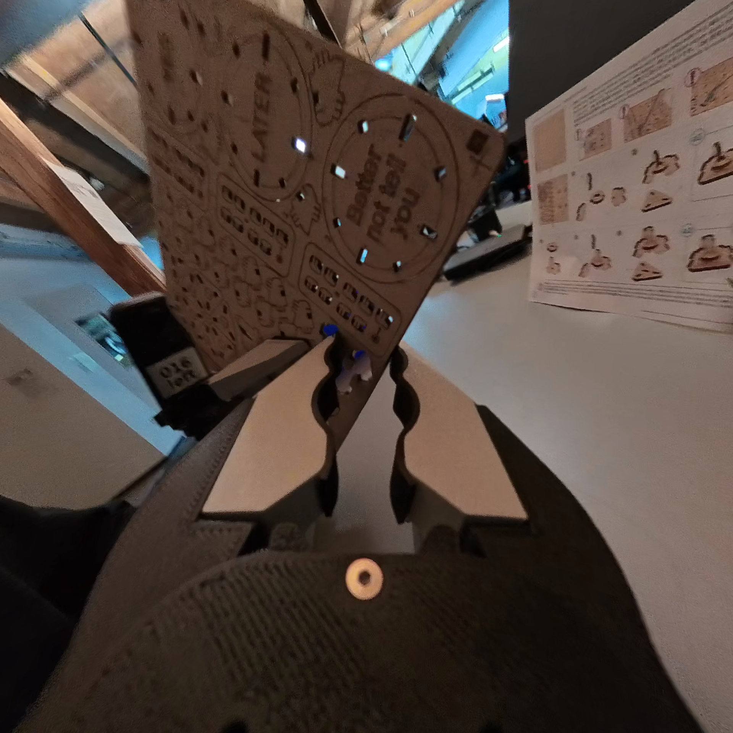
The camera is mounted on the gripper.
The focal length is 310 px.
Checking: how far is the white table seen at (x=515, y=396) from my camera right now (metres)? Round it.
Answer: Close to 0.24 m.
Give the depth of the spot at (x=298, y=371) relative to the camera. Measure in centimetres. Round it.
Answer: Approximately 11 cm.
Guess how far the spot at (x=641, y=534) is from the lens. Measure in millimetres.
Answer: Approximately 135 mm.
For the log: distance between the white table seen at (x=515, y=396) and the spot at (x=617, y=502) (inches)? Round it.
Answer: Somewhere around 4 in.
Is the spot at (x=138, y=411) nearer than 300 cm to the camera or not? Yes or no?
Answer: No
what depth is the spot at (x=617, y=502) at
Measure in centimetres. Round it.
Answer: It's about 15 cm away.
